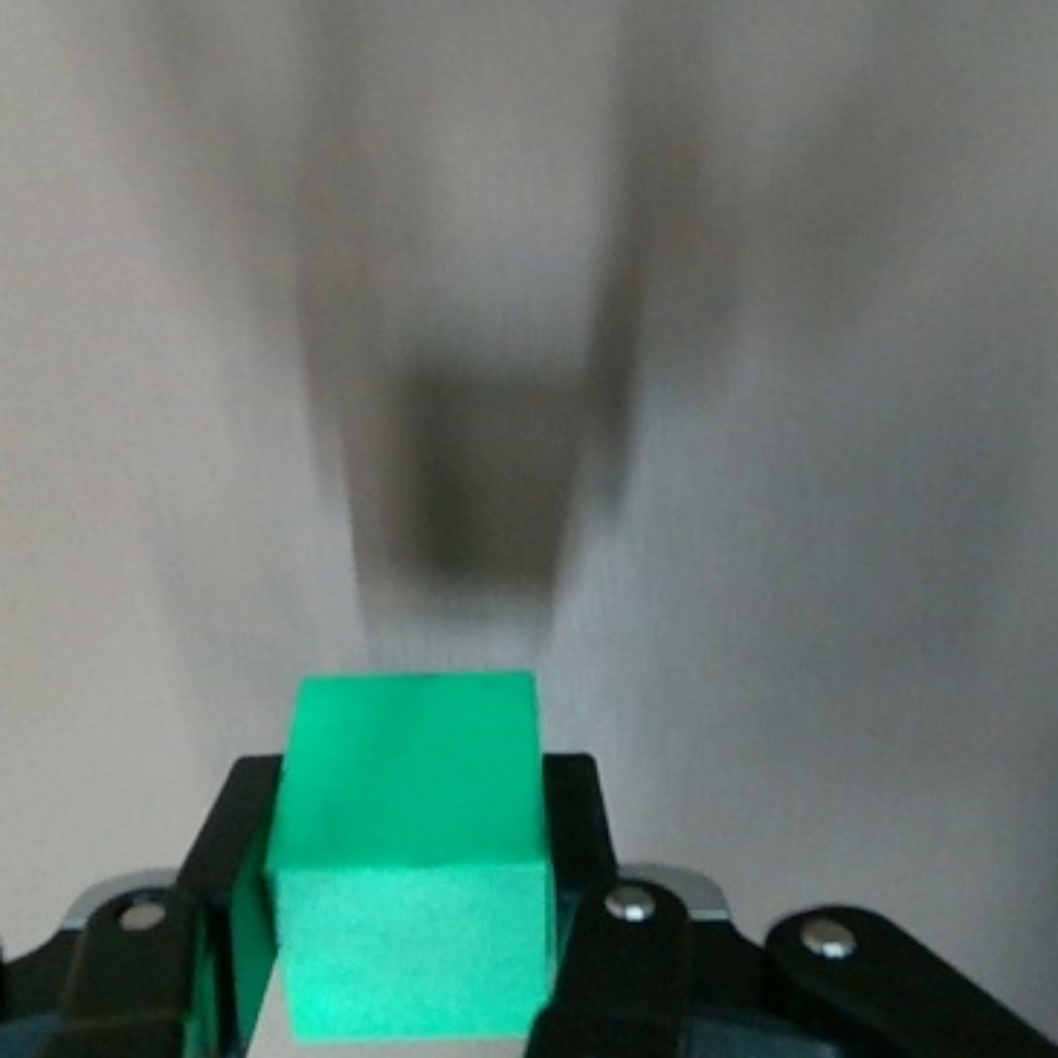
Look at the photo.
Planning a pinch grasp: is the green cube narrower than the 0.7 inches finger gap? Return a boolean.
Answer: false
Report the depth value at the green cube. Reply in plain English.
Answer: 5.4 inches.
